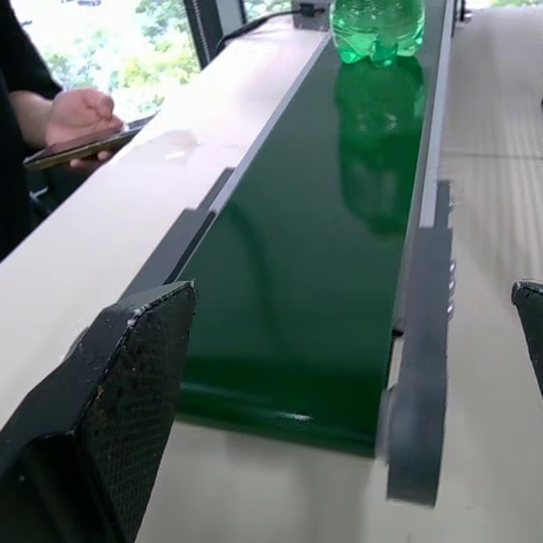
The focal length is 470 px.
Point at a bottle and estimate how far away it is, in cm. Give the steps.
Position in the image: (377, 13)
Endpoints: (332, 22), (423, 22)
Size in the image = 423 − 332 = 91 px
Physical size ≈ 5.9 cm
Depth = focal length × physical size ÷ size in the image = 470 × 5.9 ÷ 91 = 30.5 cm
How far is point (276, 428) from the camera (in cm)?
12.3
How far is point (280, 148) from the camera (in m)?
0.234
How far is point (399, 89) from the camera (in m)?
0.269
